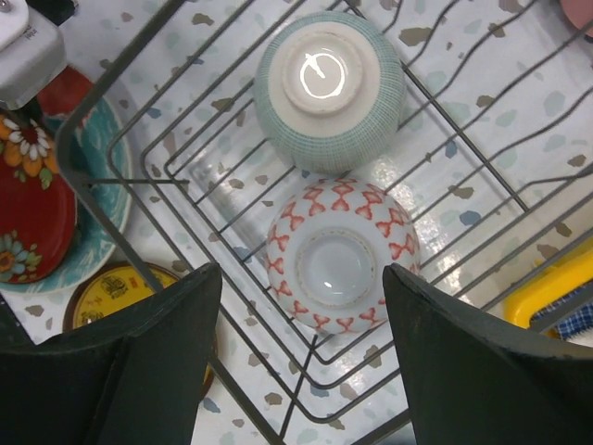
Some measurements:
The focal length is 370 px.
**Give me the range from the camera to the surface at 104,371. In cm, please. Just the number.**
6.3

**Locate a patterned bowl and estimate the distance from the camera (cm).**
342,255, 22.4 cm

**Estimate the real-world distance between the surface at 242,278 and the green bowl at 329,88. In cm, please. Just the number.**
17.8

